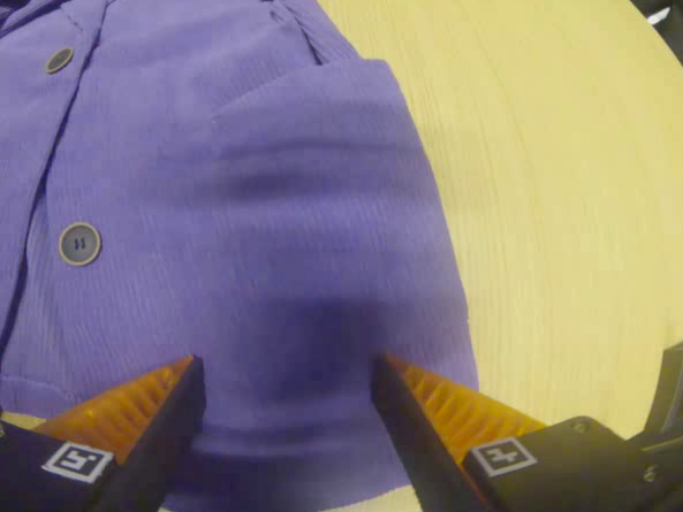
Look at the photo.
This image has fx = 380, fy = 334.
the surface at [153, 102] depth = 6 in.
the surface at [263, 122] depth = 6 in.
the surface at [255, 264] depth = 5 in.
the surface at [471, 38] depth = 7 in.
